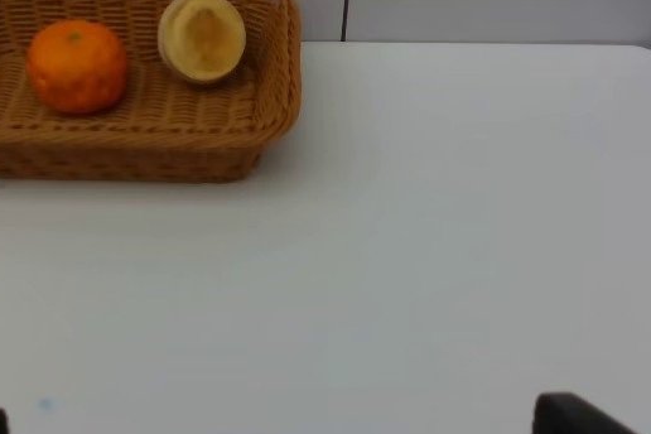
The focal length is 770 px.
(1) The orange at column 77, row 57 less wide than 4 centimetres?
Solution: nope
